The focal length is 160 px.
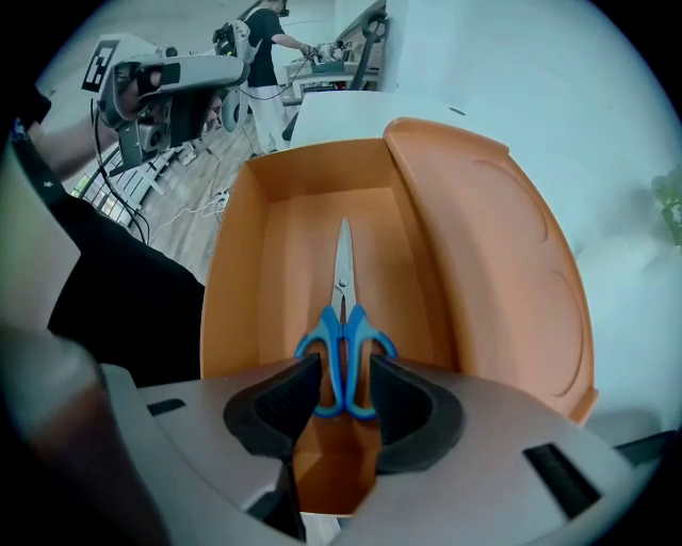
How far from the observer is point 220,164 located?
1569 millimetres

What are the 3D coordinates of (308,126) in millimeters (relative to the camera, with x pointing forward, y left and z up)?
(261, 70, 306)

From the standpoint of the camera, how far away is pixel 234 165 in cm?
151.6

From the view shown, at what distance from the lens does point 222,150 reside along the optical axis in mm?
1724

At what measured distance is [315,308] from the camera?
0.138 meters

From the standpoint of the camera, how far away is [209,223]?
120.1 cm

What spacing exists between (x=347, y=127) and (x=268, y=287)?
334 mm

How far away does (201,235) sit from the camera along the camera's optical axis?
3.789ft

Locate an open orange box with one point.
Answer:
(240,277)

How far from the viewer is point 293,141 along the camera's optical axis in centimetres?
23.8

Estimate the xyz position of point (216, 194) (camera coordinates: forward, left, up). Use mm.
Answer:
(1309, 1289, 816)

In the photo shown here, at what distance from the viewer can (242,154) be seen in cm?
160.9
